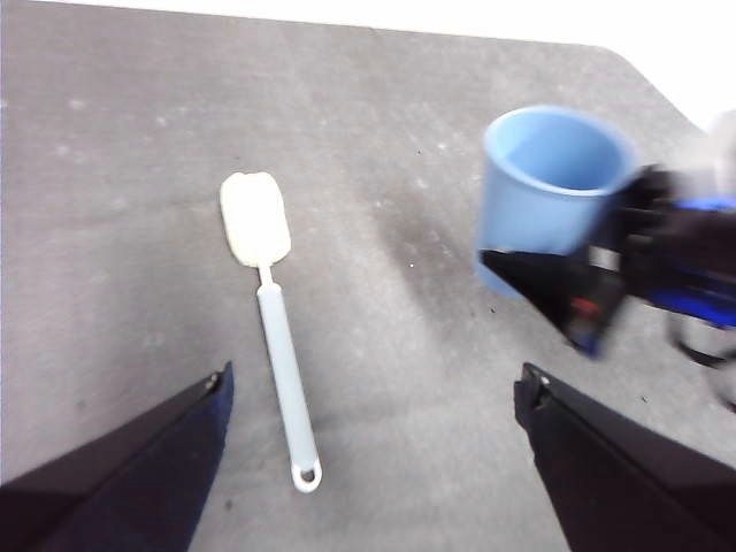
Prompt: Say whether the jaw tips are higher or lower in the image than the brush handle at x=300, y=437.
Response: Higher.

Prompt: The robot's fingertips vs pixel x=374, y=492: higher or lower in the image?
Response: Higher.

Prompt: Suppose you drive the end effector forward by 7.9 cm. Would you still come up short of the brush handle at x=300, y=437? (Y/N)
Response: Y.

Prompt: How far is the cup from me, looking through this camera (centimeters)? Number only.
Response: 35.8

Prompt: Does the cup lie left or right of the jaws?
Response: right

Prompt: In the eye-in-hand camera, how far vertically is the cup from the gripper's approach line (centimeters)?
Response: up 1.7

